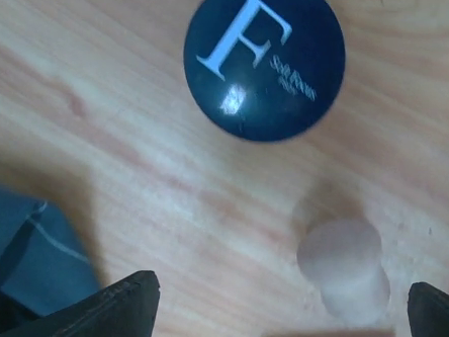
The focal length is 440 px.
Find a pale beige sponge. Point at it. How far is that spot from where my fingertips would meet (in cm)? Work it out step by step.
Where the fingertips would meet: pixel (281, 288), depth ≈ 14.9 cm
Pale beige sponge: pixel (340, 250), depth ≈ 18.5 cm
Ahead = object depth - fingertip depth = 18.5 - 14.9 = 3.6 cm
Right of the fingertips ≈ 2.5 cm
Down from the fingertips ≈ -1.2 cm
Distance = sqrt(ahead^2 + right^2 + down^2) = sqrt(3.6^2 + 2.5^2 + (-1.2)^2) = 4.5 cm
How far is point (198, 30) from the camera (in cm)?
16.5
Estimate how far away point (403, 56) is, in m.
0.19
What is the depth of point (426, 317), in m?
0.13
